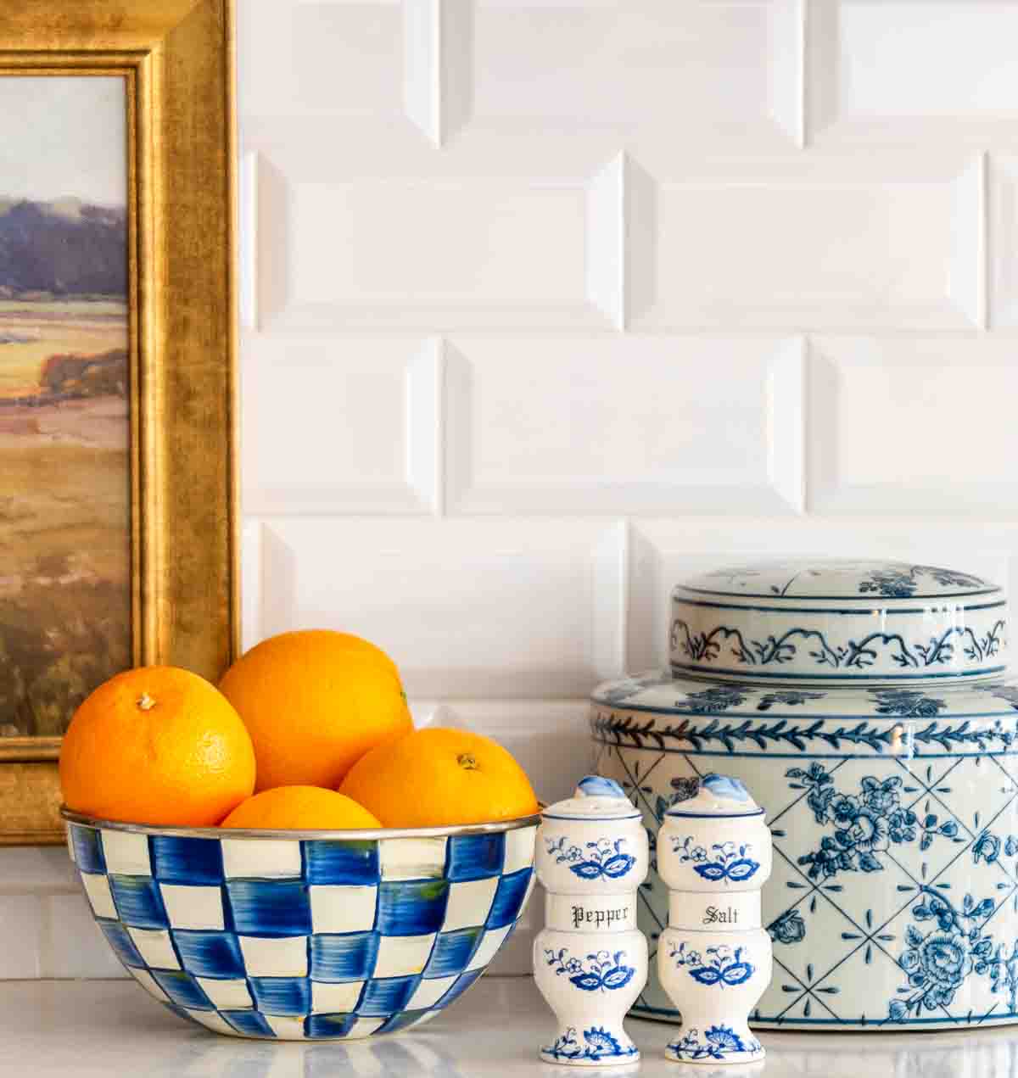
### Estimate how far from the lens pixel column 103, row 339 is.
~44.4 in

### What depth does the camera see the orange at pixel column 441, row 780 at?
~38.9 in

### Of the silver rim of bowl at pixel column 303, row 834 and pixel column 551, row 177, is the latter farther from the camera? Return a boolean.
true

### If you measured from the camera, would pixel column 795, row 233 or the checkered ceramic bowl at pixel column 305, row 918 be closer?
the checkered ceramic bowl at pixel column 305, row 918

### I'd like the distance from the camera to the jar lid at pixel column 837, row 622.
~40.2 in

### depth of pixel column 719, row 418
~45.2 in

